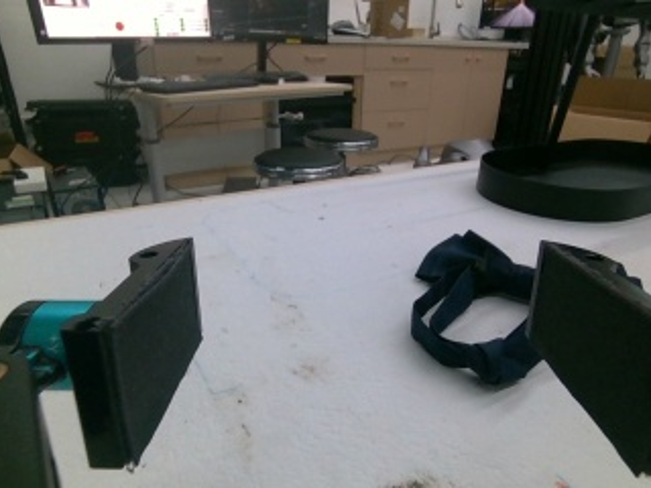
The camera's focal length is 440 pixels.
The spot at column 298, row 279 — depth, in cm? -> ~28.4 centimeters.
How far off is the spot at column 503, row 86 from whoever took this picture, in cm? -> ~344.3 centimeters.
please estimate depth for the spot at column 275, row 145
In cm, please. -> ~206.9 centimeters.
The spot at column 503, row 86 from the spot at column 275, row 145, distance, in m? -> ~2.260 meters.
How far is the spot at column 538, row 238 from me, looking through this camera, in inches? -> ~13.8 inches.
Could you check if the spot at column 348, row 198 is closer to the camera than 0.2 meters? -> No.
